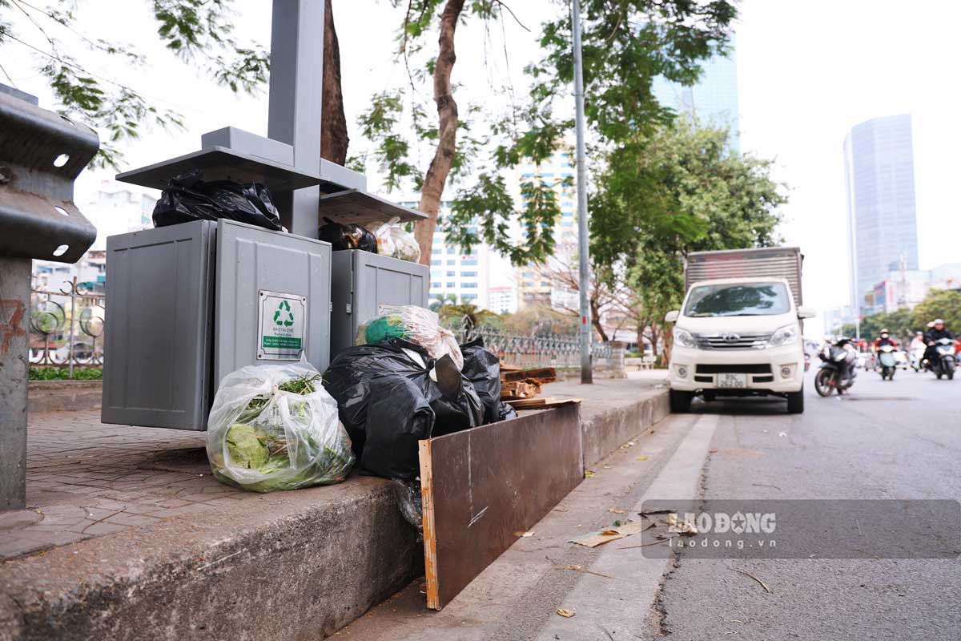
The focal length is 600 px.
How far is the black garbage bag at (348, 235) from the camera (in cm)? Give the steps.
Endpoints: (318, 231), (377, 245)
True size ≈ 38.2 cm
Apparent size = sqrt((377 - 318)^2 + (245 - 231)^2) = 61 px
Depth = focal length * true size / apparent size = 600 * 38.2 / 61 = 375.7 cm
